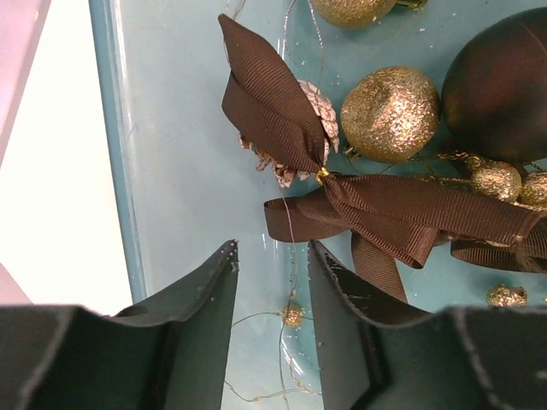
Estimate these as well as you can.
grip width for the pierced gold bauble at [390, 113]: 3.7 cm
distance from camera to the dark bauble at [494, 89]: 10.0 cm
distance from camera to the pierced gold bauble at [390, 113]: 12.0 cm
